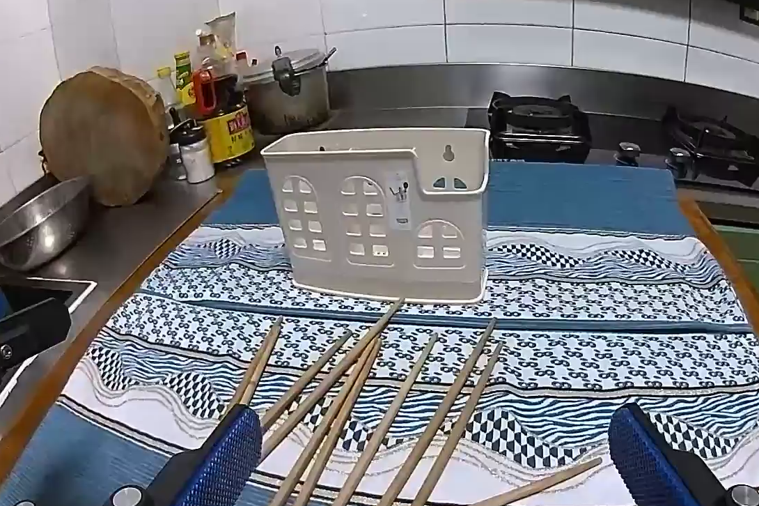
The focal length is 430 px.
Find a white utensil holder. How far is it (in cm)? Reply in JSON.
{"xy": [380, 211], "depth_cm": 34.7}
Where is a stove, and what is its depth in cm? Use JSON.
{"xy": [701, 151], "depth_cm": 75.2}
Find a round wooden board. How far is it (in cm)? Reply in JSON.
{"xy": [102, 129], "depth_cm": 61.2}
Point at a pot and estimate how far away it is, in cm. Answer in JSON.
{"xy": [287, 88], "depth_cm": 78.1}
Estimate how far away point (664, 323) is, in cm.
33.6
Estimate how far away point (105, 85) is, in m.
0.557
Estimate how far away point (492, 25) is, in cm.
93.7
